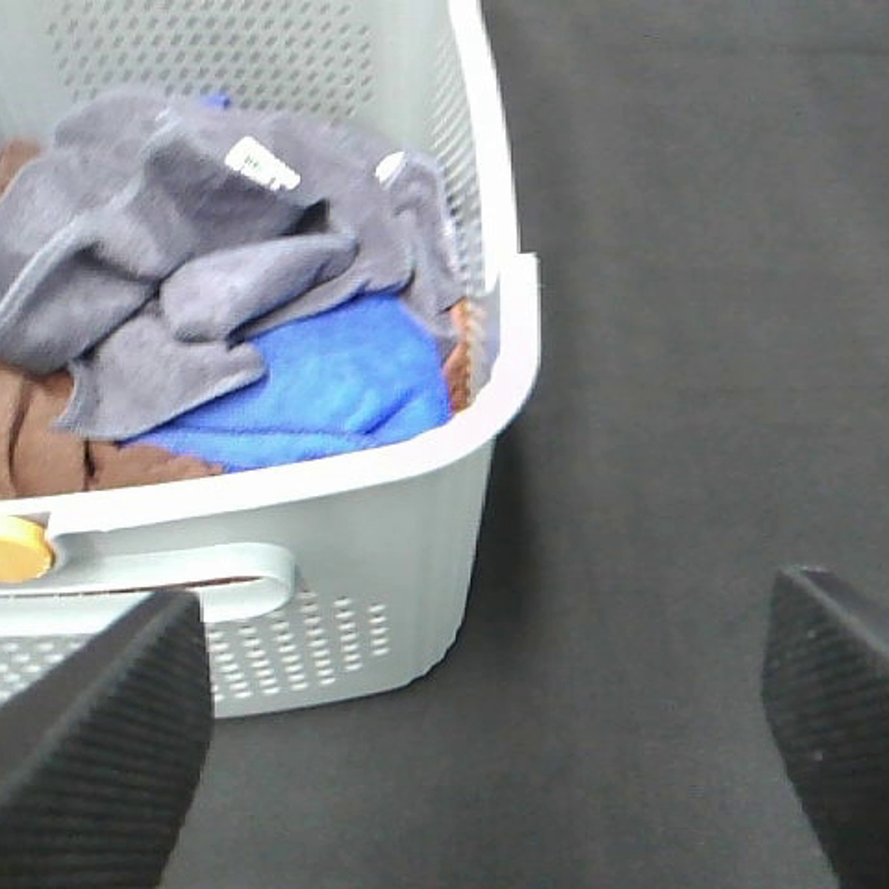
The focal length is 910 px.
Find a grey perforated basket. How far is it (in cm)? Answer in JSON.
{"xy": [352, 545], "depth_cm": 25.1}
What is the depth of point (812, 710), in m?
0.11
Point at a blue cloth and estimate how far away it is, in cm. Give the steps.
Position in the image: (352, 384)
Opposite edges: (162, 447), (436, 349)
Size in the image = √((436 - 162)² + (447 - 349)²) = 291 px
Physical size ≈ 12.4 cm
Depth = focal length × physical size / size in the image = 910 × 12.4 / 291 = 38.8 cm
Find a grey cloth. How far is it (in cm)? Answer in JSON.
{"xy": [137, 258], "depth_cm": 38.5}
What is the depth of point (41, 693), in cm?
9.0
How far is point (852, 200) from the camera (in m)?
0.58
